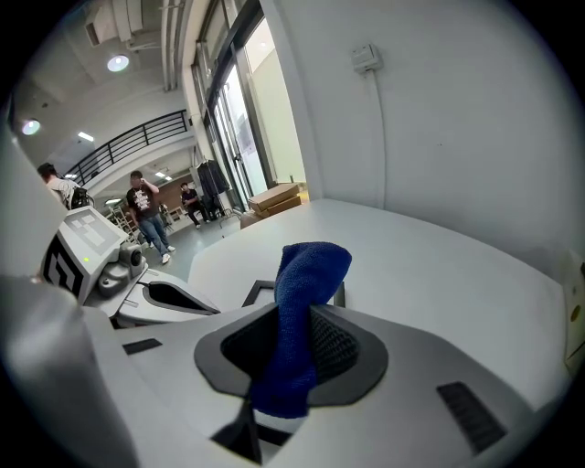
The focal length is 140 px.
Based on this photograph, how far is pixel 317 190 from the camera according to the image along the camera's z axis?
64.2cm

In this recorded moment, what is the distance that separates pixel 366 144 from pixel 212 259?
2.002ft

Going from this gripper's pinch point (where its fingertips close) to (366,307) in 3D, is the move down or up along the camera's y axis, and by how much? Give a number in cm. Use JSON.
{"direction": "down", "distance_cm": 4.4}

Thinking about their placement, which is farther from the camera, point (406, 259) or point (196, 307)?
point (406, 259)

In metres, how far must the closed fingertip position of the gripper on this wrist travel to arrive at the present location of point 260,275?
0.173

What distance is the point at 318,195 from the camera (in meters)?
0.653

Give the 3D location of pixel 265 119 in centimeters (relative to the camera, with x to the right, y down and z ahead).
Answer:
(-28.3, -117.4, 115.1)

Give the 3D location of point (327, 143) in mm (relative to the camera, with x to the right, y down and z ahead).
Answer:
(139, -372, 498)

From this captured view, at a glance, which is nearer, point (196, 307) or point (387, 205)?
point (196, 307)

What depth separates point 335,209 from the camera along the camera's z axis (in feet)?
1.594

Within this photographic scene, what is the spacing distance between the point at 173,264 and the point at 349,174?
9.562 ft

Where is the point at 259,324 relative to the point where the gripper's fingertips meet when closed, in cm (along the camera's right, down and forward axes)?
(-1.4, 0.2, -3.2)

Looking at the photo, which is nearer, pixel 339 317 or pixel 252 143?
pixel 339 317

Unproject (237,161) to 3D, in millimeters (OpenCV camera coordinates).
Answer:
(-882, -1159, 1942)

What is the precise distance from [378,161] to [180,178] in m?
5.248

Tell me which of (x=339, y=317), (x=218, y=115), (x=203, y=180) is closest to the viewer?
(x=339, y=317)

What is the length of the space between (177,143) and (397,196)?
5.176m

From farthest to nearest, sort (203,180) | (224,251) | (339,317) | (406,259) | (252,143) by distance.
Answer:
1. (203,180)
2. (252,143)
3. (224,251)
4. (406,259)
5. (339,317)

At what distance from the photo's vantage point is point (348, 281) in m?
0.209

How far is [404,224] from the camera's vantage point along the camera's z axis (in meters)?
0.307

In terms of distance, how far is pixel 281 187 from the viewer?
0.802m

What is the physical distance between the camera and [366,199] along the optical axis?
19.21 inches

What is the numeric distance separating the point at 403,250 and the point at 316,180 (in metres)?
0.494

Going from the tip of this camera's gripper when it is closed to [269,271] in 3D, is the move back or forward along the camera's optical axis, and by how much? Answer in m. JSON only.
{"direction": "forward", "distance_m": 0.165}

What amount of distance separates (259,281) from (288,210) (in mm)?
400

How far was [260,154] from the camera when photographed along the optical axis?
1.371 m

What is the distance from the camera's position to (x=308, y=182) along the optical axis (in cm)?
65.8
